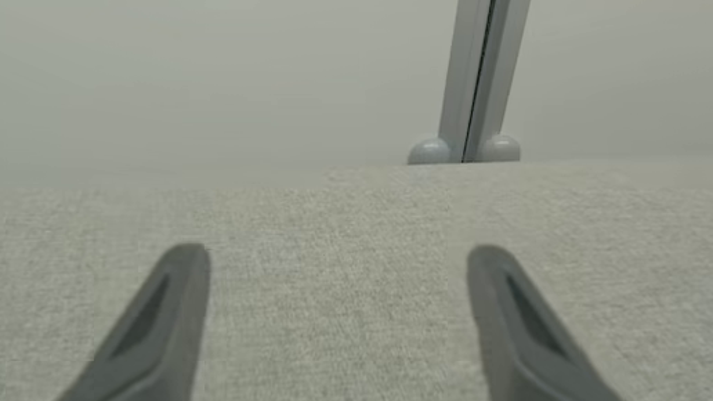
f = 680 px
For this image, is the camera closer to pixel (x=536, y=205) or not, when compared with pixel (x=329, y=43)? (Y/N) Y
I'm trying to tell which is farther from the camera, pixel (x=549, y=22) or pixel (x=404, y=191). pixel (x=549, y=22)
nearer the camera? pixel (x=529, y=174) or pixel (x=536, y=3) pixel (x=529, y=174)
